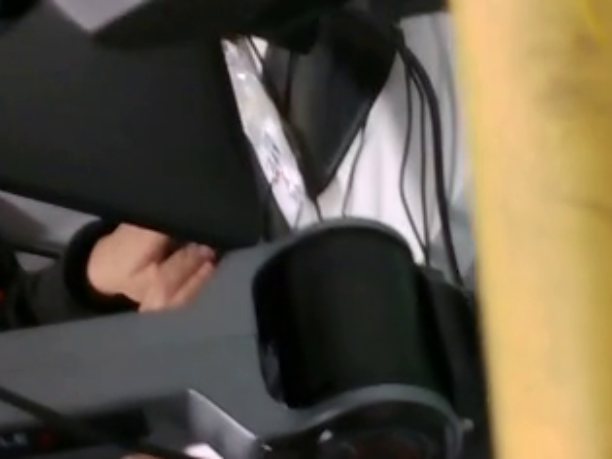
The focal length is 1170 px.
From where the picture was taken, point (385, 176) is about 0.920 m away.
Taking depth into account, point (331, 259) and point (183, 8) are 0.321 m apart.
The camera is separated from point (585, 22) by 0.121 m.
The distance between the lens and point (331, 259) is 0.470 m.
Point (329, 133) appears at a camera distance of 1.030 m.
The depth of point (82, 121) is 0.873 m.
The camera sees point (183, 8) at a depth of 0.153 m.
